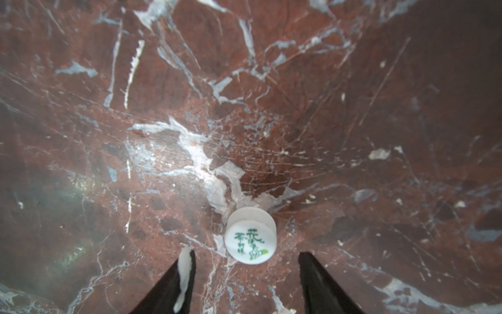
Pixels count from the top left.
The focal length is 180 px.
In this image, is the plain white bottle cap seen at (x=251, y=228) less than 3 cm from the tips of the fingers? Yes
